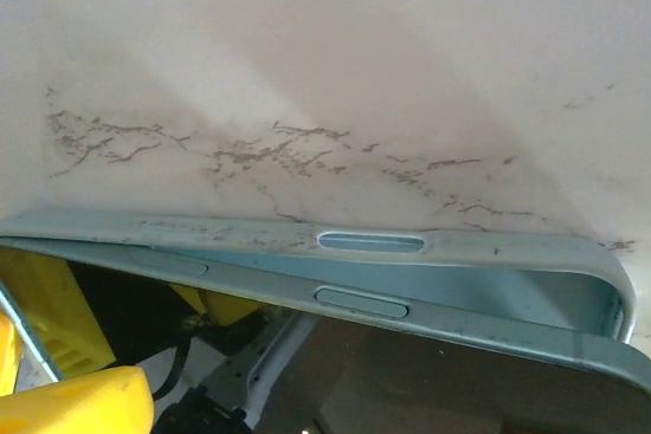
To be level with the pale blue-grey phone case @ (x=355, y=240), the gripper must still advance two centimetres.
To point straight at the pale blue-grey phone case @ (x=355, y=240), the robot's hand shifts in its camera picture up.
